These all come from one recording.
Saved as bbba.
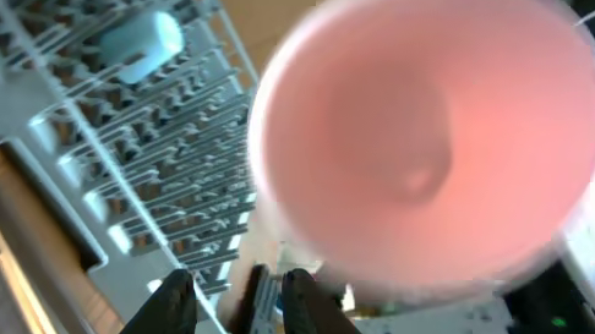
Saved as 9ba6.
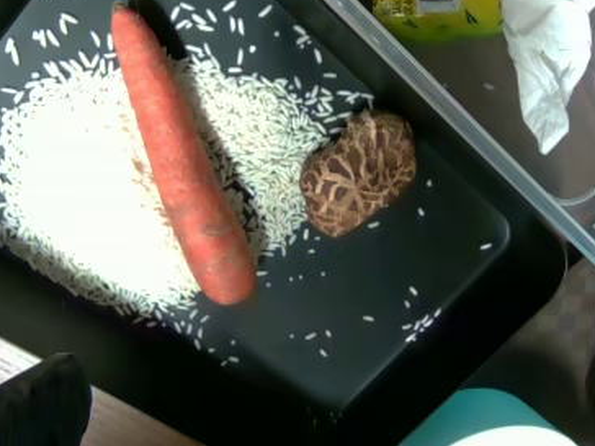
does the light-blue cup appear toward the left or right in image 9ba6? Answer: right
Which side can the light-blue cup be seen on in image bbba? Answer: left
